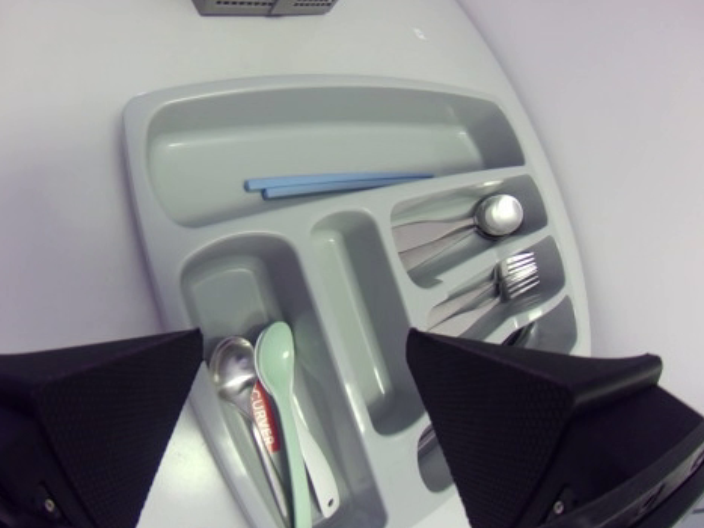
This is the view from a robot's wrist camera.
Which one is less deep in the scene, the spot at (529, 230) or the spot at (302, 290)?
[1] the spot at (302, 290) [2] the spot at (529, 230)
1
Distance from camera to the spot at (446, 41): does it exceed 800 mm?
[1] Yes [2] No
2
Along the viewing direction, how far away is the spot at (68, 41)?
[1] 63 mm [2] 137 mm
2
